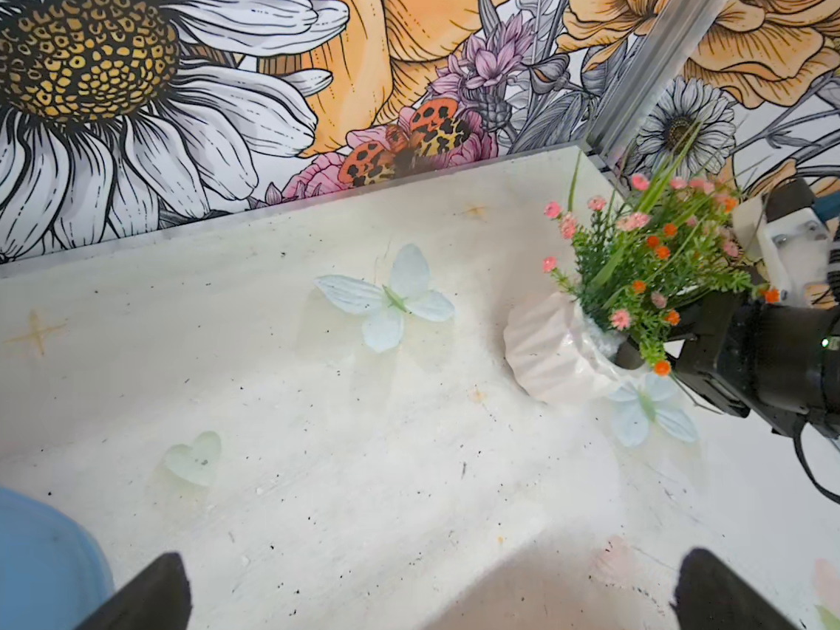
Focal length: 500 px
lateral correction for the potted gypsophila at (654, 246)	Right
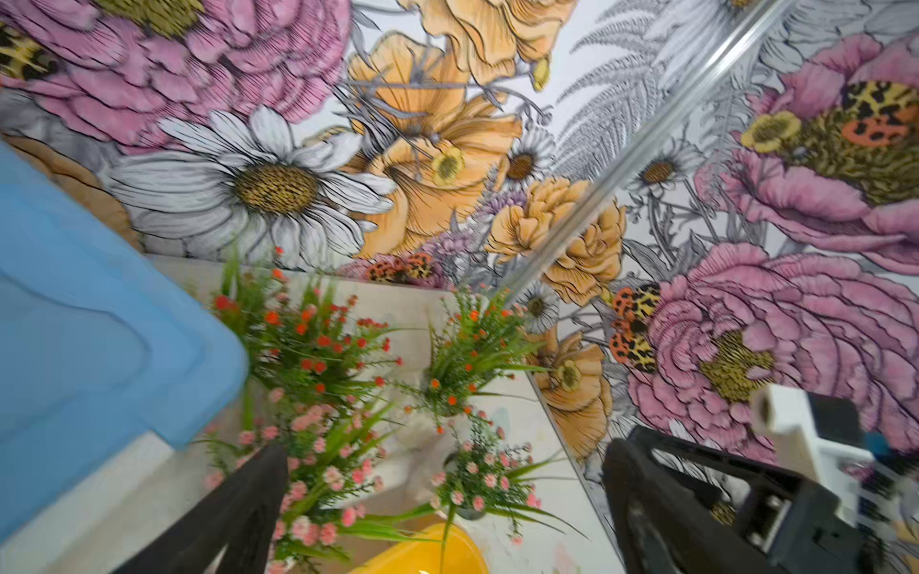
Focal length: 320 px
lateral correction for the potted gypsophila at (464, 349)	Right
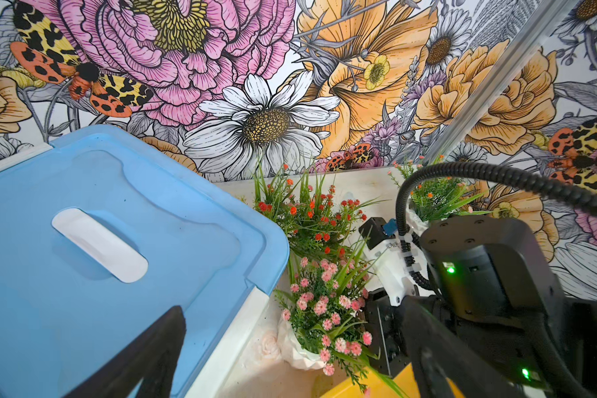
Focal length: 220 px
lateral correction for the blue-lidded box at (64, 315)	Left
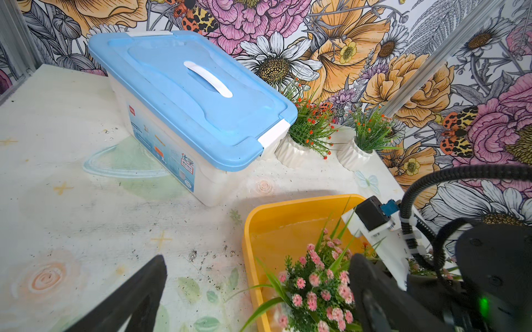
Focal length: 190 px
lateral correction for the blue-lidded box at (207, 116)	Left
